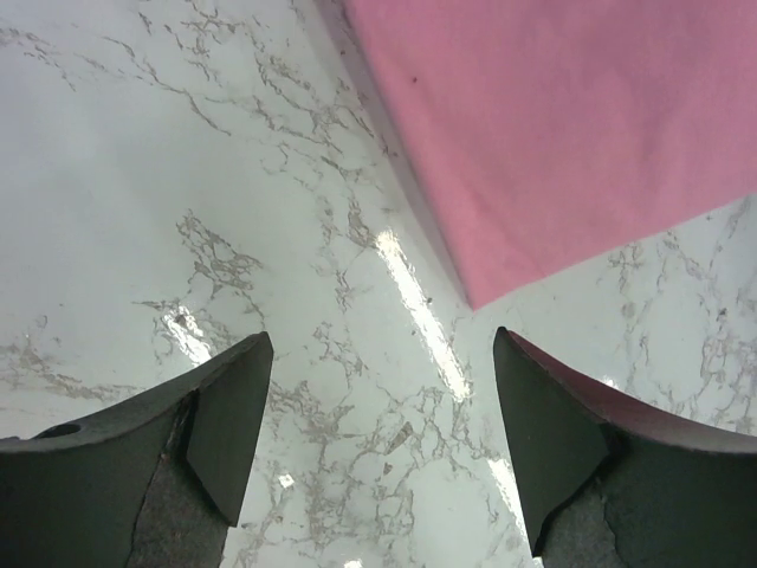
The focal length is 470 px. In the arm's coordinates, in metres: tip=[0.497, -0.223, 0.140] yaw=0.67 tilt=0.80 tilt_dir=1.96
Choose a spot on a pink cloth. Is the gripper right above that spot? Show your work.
Pink cloth: pixel (569, 129)
Where the gripper would land: (322, 292)
Offset right in the image ≈ 0.138 m
Offset up in the image ≈ 0.092 m
Image right, in the arm's axes = (cos(yaw), sin(yaw)) = (cos(0.67), sin(0.67)) = (0.784, 0.621)
Image up, in the arm's axes = (-sin(yaw), cos(yaw)) = (-0.621, 0.784)
Move = offset right × image right + offset up × image up = 0.138 × (0.784, 0.621) + 0.092 × (-0.621, 0.784) = (0.051, 0.158) m
Goal = tip + move = (0.497, -0.223) + (0.051, 0.158) = (0.548, -0.065) m
Length of the move = √(0.051² + 0.158²) = 0.166 m
Lined up (within 0.02 m)? 0.166 ≥ 0.02, so no
